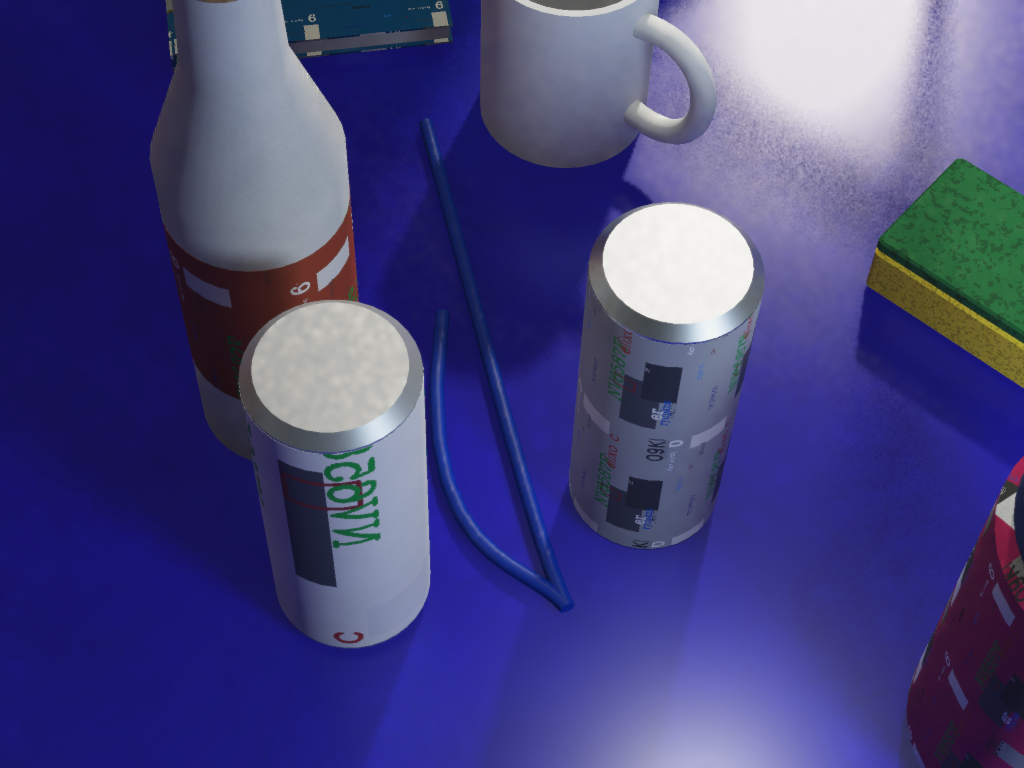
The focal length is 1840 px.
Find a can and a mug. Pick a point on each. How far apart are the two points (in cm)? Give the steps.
Can: pixel (340, 468), depth: about 52.3 cm
Mug: pixel (582, 78), depth: about 70.2 cm
Offset across the image: about 15.9 cm
Depth offset = 70.2 - 52.3 = 17.9 cm
Straight-line distance = sqrt(offset across the image^2 + depth offset^2) = sqrt(15.9^2 + 17.9^2) = 23.9 cm
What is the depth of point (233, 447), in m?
0.664
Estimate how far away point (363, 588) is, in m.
0.586
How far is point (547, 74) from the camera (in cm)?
70.1
